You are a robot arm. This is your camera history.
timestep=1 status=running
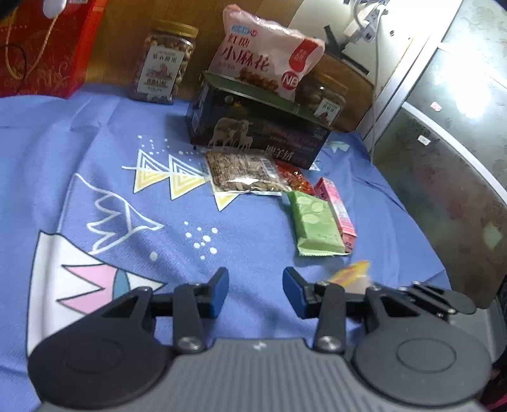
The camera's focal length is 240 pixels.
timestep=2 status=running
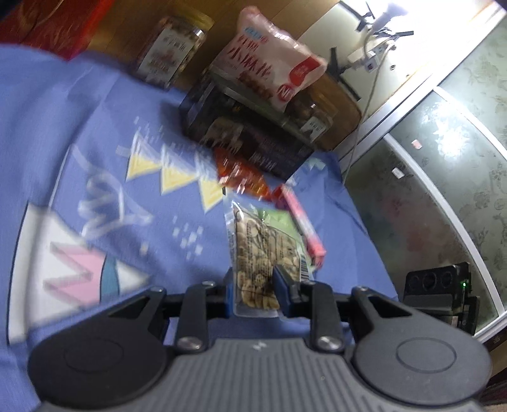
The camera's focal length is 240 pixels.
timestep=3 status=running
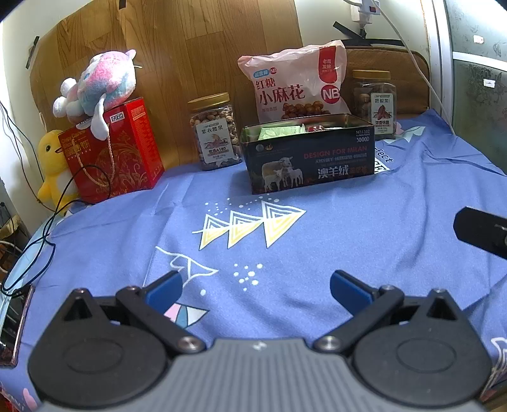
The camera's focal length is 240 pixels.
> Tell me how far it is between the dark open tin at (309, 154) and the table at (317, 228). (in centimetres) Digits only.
11.5
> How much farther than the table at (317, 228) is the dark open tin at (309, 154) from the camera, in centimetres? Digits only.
5.6
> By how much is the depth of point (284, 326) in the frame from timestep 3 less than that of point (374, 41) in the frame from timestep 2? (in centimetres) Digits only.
25.7
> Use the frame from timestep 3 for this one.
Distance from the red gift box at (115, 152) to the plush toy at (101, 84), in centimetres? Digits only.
14.9
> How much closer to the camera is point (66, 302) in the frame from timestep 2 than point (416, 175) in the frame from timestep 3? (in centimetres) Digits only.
20.7
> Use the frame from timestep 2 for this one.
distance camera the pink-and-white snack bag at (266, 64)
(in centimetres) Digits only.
39.9
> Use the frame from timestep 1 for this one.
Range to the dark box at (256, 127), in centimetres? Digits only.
29.9
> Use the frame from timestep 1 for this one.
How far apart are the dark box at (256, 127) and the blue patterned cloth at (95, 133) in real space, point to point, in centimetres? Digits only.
20.5
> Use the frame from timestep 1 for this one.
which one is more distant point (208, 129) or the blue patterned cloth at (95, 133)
point (208, 129)
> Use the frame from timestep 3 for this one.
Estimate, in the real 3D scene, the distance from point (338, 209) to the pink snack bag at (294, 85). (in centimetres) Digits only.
29.6
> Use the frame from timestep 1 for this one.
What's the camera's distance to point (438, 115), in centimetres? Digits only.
48.9
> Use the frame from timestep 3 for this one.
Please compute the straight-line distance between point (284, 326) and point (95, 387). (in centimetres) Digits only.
16.2
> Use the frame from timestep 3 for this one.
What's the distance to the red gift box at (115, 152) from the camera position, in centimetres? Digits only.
40.9
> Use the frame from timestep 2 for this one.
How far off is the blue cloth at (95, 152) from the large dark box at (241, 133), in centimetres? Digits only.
19.5
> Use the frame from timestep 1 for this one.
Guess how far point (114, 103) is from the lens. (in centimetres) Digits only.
28.7
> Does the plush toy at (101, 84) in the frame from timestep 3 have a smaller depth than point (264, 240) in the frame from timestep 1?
nope
